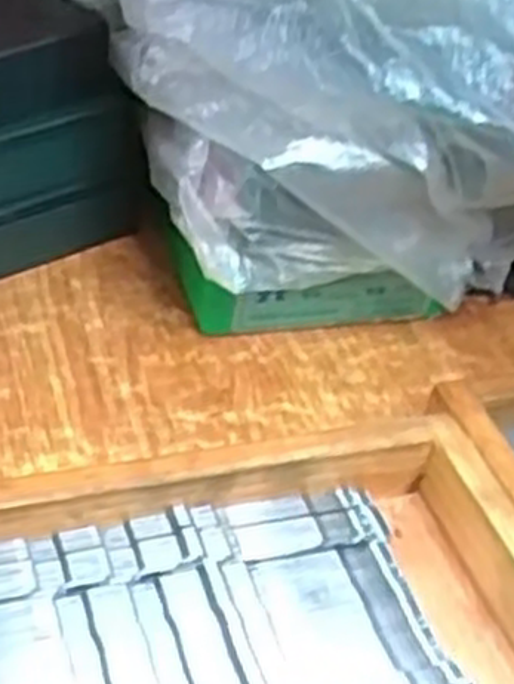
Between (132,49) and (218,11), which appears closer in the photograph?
(218,11)

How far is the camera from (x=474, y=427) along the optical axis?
1.262 feet

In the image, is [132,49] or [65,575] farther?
[132,49]

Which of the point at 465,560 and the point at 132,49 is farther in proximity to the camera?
the point at 132,49

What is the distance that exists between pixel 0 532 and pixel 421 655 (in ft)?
0.441

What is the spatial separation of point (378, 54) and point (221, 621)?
0.615 feet

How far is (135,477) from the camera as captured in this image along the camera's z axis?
340 mm

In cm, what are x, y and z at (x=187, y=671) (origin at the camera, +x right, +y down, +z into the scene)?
(-2.0, 9.6, 31.3)

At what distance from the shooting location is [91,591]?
12.91 inches

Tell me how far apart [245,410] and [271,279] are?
51 millimetres

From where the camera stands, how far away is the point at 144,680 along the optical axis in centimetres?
31.1

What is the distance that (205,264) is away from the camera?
0.409 meters

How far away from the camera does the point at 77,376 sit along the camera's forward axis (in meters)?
0.418

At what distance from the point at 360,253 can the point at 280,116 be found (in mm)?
68

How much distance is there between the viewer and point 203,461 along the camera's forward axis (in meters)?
0.350

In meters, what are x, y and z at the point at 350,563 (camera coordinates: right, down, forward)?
(0.030, 0.073, 0.357)

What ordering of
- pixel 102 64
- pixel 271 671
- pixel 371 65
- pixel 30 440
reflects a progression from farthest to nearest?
pixel 102 64 → pixel 30 440 → pixel 371 65 → pixel 271 671

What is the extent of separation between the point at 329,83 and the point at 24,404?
16.0 cm

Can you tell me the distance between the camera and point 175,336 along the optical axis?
0.445 meters

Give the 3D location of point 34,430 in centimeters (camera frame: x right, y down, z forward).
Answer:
(-8.1, 3.2, 39.2)

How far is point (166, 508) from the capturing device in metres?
0.350

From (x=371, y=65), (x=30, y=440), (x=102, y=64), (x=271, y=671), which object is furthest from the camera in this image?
(x=102, y=64)

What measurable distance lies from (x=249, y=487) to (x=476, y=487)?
0.246ft
